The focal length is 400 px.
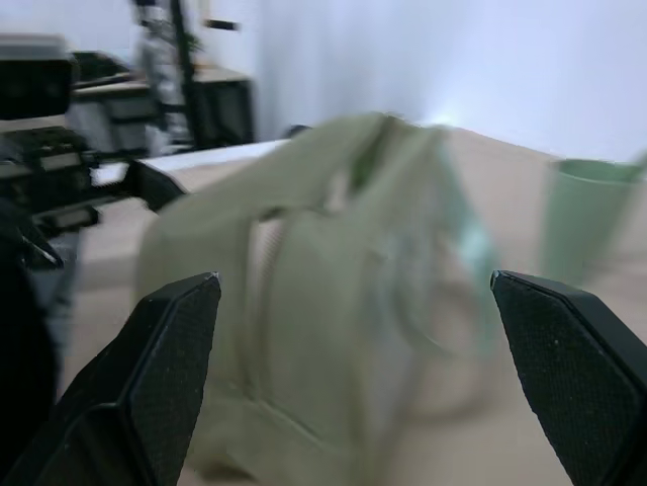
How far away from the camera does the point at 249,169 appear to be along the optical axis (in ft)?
0.601

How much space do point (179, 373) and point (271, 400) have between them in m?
0.104

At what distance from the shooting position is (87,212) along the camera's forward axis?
0.828 feet

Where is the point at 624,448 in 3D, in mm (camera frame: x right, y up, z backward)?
(47, -32, -61)

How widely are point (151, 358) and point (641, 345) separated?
79mm

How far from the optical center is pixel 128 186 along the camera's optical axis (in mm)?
273

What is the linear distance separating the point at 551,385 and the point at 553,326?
0.012m

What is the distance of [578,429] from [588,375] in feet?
0.035

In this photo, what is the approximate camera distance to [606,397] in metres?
0.063

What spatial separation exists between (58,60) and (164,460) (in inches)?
8.83

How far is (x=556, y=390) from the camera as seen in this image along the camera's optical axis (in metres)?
0.075

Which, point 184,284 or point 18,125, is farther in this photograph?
point 18,125

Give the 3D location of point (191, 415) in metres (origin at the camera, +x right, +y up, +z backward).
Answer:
(-0.025, -0.034, -0.078)

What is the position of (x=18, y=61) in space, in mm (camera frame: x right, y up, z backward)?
(-150, 91, -197)

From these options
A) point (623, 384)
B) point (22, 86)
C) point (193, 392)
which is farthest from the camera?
point (22, 86)

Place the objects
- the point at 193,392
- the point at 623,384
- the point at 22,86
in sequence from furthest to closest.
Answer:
the point at 22,86 > the point at 193,392 > the point at 623,384

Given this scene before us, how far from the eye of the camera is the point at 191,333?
80 mm

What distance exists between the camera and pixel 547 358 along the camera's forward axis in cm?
7.8

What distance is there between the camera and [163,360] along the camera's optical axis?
0.219ft

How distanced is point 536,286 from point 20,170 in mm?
252

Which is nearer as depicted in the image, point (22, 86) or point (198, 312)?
point (198, 312)

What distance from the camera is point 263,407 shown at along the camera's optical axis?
0.558ft
